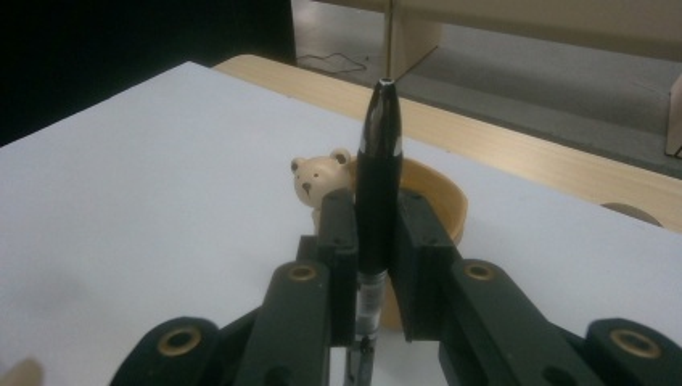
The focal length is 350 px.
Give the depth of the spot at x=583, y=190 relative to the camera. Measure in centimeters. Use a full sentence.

Measured from the camera, the spot at x=583, y=190 is 31.2 centimetres away.

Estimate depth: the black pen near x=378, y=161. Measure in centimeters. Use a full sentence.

Looking through the camera, the black pen near x=378, y=161 is about 8.4 centimetres away.

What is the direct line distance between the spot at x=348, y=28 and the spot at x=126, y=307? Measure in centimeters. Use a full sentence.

In the real scene, the spot at x=348, y=28 and the spot at x=126, y=307 are separated by 242.2 centimetres, point to point.

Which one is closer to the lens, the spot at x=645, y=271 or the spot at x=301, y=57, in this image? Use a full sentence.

Between the spot at x=645, y=271 and the spot at x=301, y=57, the lens is nearest to the spot at x=645, y=271.

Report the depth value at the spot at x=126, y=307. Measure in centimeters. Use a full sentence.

The distance between the lens and the spot at x=126, y=307 is 22.8 centimetres.

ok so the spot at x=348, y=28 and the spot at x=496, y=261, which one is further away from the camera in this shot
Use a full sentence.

Depth comparison of the spot at x=348, y=28 and the spot at x=496, y=261: the farther is the spot at x=348, y=28.

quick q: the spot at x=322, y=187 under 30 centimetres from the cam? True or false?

true

